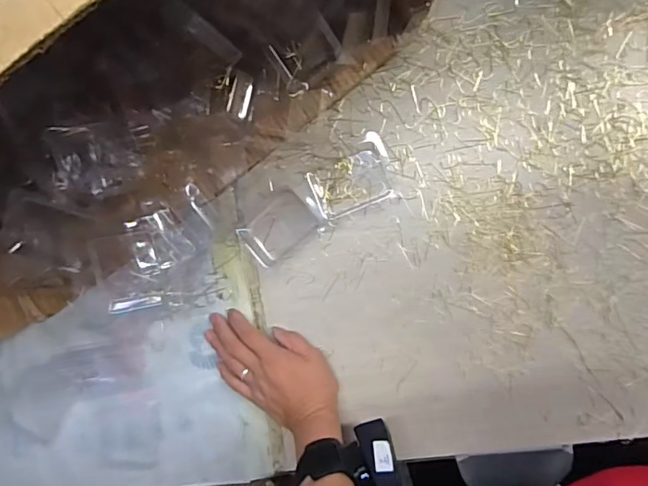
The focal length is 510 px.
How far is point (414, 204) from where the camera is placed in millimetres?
532

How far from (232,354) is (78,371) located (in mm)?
186

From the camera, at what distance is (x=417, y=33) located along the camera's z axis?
527mm

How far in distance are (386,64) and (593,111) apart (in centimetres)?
21.4

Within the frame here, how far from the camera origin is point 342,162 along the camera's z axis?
54.4cm

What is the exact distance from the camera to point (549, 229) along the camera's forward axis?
1.676 feet

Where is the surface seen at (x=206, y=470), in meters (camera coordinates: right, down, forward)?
(-0.132, 0.257, 0.571)

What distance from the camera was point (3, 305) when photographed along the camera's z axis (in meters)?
0.577

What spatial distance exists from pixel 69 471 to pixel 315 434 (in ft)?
0.990

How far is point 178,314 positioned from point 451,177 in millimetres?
334

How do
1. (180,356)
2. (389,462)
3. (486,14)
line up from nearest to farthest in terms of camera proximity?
1. (389,462)
2. (486,14)
3. (180,356)

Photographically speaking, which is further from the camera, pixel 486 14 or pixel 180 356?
pixel 180 356

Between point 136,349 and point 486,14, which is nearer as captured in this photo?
point 486,14

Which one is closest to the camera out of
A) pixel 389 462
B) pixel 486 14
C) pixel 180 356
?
pixel 389 462

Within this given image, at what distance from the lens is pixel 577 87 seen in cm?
50.5

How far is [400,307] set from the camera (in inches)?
21.18

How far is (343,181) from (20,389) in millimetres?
442

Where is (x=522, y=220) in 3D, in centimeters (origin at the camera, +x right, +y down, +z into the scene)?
(20.3, -2.3, 51.3)

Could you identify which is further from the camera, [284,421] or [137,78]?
[284,421]

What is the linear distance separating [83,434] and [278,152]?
1.285ft

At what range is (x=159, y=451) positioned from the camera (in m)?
0.573

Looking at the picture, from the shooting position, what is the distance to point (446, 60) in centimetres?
52.2

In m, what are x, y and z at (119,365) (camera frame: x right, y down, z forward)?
(-0.229, 0.138, 0.570)
